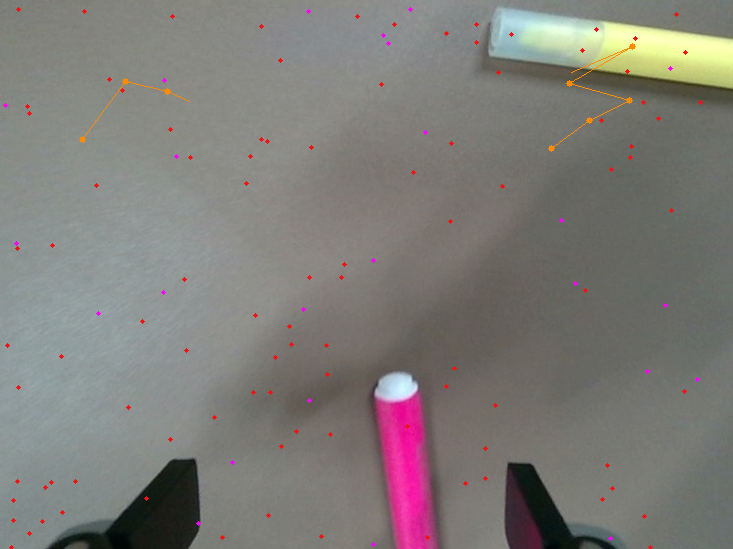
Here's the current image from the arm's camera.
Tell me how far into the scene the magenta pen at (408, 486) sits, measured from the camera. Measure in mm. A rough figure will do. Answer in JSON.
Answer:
{"answer_mm": 191}
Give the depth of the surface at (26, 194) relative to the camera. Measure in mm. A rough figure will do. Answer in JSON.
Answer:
{"answer_mm": 180}
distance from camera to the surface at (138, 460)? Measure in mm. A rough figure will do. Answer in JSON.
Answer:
{"answer_mm": 192}
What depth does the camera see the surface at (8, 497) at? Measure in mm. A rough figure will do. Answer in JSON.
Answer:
{"answer_mm": 192}
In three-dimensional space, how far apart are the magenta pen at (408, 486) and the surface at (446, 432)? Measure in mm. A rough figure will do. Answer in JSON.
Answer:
{"answer_mm": 24}
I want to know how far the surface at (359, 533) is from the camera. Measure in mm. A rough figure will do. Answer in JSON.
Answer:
{"answer_mm": 199}
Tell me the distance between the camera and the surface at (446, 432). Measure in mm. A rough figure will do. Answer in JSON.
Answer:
{"answer_mm": 196}
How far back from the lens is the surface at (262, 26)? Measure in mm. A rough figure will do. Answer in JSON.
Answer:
{"answer_mm": 177}
